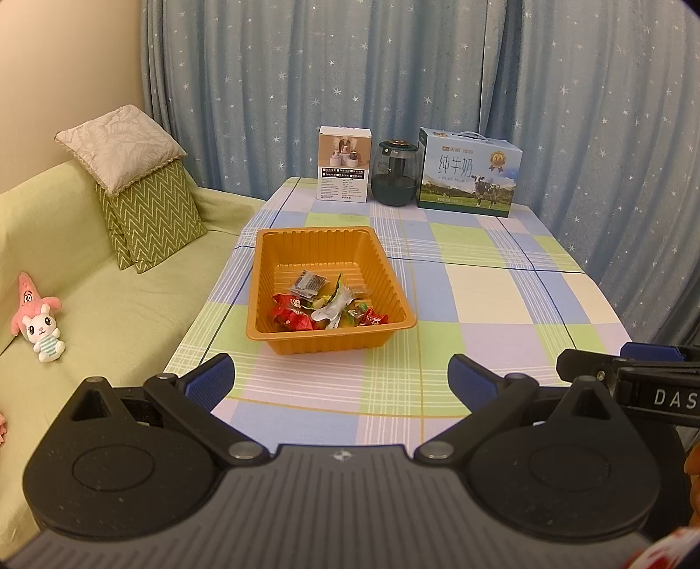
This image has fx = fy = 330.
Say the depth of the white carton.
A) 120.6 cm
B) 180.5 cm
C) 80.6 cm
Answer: C
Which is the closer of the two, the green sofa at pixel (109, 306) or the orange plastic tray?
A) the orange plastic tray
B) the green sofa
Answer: A
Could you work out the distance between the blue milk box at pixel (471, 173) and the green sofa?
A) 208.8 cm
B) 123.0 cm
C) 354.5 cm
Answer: B
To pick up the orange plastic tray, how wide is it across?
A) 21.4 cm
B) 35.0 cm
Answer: A
